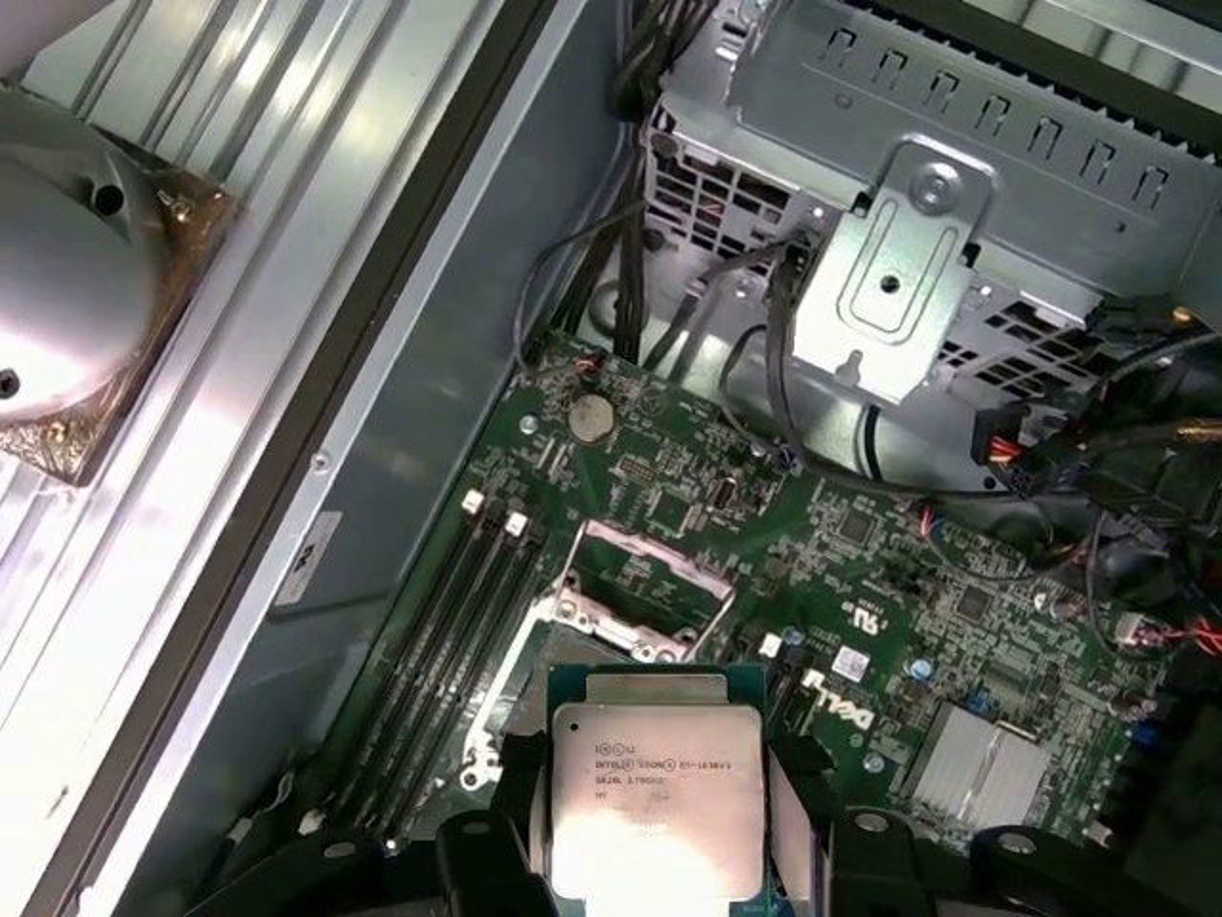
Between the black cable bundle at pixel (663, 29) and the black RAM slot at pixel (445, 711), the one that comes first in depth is the black cable bundle.
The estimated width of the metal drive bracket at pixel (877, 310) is 1.9 inches.
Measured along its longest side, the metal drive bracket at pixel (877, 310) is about 3.4 inches.
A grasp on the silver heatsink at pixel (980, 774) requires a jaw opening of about 1.9 inches.
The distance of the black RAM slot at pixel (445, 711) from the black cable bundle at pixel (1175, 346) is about 11.7 inches.
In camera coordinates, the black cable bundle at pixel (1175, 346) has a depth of 9.3 inches.
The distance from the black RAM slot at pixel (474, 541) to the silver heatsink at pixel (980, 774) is 9.0 inches.
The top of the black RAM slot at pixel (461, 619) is 0.7 inches above the work surface.
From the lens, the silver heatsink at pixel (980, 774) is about 12.0 inches away.
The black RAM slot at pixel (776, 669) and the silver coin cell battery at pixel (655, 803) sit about 6.9 inches from each other.
